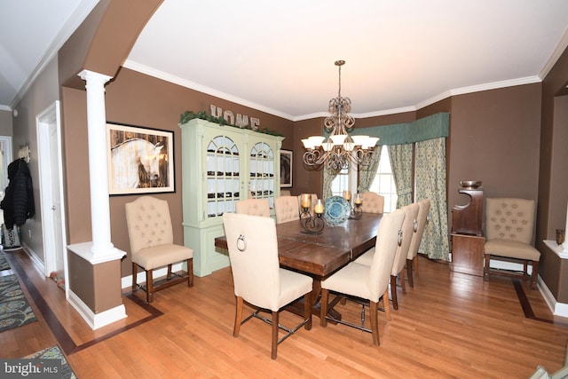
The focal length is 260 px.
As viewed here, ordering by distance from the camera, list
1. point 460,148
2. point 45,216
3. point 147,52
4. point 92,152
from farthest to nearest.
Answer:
point 460,148
point 45,216
point 147,52
point 92,152

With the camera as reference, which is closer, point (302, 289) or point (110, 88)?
point (302, 289)

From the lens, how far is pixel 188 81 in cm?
360

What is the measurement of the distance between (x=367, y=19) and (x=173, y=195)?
3016mm

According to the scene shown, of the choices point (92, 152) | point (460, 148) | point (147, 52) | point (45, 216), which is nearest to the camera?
point (92, 152)

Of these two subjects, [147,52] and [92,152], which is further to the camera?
[147,52]

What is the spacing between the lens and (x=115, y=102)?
2.99m

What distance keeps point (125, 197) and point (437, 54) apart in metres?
3.88

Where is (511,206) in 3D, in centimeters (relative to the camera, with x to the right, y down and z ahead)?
(312, 23, 356)

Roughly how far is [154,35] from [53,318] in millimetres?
2845

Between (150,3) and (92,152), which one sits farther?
(92,152)

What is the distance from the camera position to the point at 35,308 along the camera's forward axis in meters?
2.65

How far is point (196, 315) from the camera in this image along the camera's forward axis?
2.54 metres

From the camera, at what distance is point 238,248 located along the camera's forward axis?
77.0 inches

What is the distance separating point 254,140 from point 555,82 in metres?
3.74

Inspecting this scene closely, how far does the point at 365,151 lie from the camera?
10.8 feet

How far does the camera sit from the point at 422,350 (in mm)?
2049

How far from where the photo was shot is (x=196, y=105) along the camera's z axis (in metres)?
3.78

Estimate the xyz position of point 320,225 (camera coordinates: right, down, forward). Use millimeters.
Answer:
(412, 407, 2916)

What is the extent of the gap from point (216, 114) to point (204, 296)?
2.58 metres

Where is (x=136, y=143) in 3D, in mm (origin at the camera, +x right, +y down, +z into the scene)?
(-1793, -560, 3160)

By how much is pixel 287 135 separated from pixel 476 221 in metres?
3.61

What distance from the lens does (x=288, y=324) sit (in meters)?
2.43
